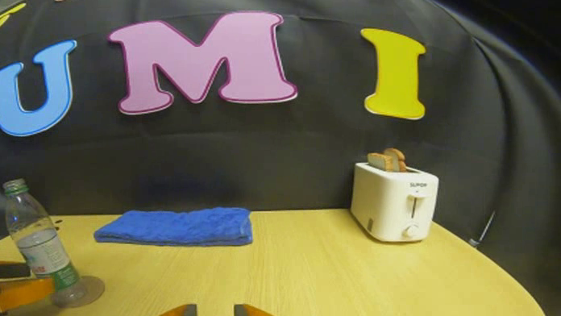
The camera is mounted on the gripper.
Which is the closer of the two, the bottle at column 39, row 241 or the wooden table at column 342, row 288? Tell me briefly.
The bottle is nearer.
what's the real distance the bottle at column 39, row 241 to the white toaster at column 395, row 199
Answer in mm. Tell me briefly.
Around 563 mm, point to point.
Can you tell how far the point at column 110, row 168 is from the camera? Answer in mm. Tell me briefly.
The depth is 526 mm.
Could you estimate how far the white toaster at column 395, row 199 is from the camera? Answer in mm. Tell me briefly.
Depth: 452 mm.
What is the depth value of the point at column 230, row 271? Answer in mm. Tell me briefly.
364 mm.
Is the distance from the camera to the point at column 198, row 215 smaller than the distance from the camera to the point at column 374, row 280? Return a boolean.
False
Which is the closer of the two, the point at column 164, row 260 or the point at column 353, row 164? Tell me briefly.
The nearer one is the point at column 164, row 260.
